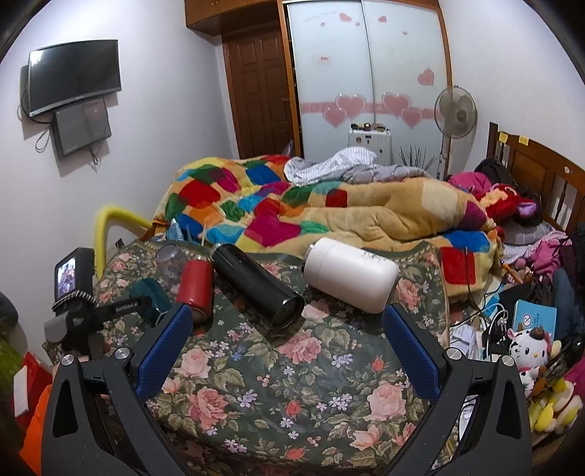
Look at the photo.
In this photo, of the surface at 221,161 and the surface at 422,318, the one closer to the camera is the surface at 422,318.
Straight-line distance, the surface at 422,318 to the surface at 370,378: 172 millimetres.
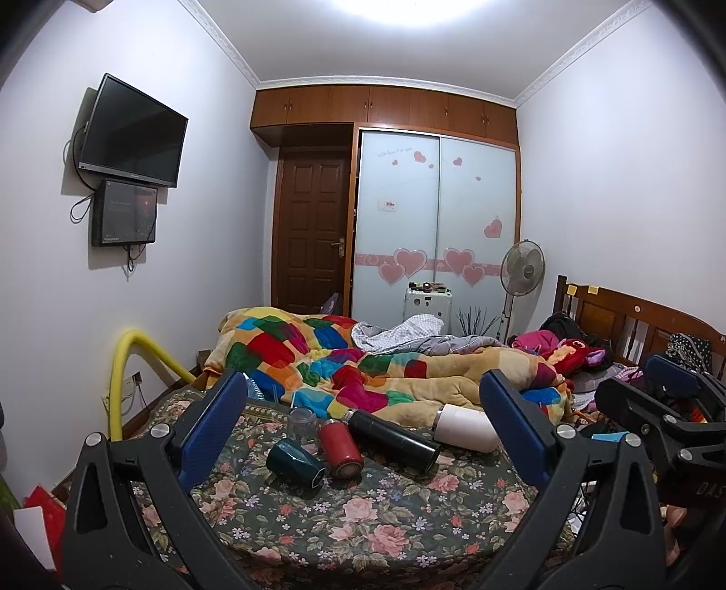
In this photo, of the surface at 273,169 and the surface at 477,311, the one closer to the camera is the surface at 477,311.
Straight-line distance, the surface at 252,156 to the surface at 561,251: 2837 millimetres.
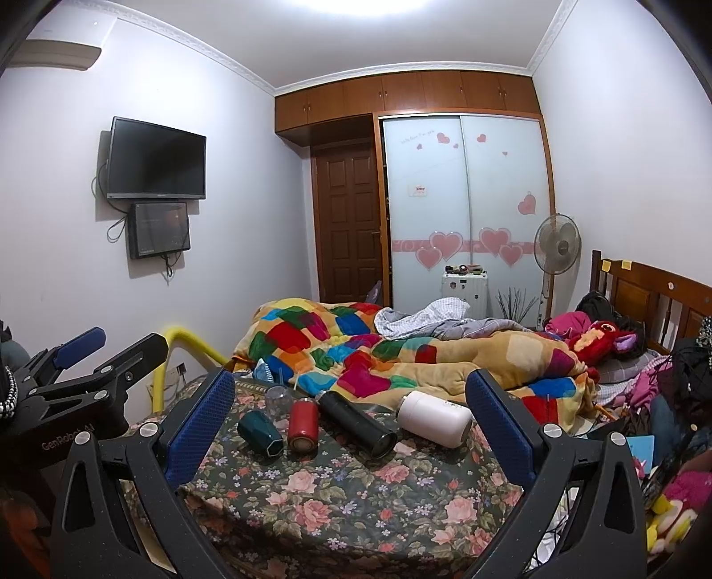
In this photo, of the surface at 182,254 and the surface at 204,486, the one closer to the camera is the surface at 204,486.
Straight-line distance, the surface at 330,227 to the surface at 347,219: 230 millimetres.
